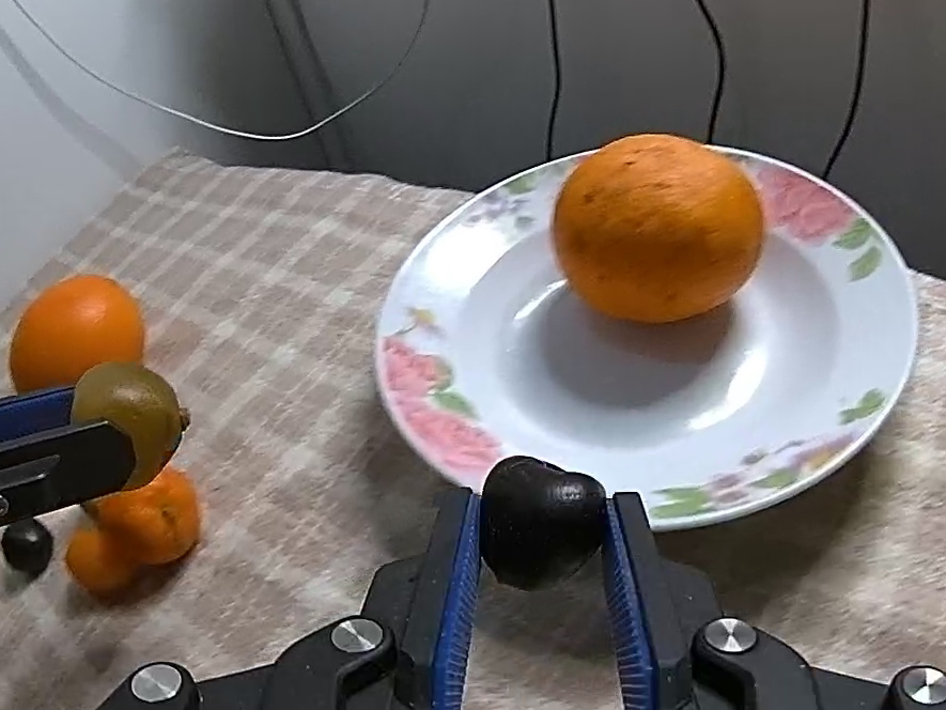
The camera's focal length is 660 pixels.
Question: Is the part of the flowered white plate seen at x=851, y=354 lost if only the left half of the frame is kept?
(A) yes
(B) no
Answer: (A) yes

Question: If the goal is to get the flowered white plate seen at x=851, y=354 farther from the photo's vertical midline, should I tap its left or right side?
(A) right
(B) left
Answer: (B) left

Question: Should the camera pan left to bring the orange seen at x=658, y=226 to the centre of the shot?
(A) no
(B) yes
Answer: (A) no

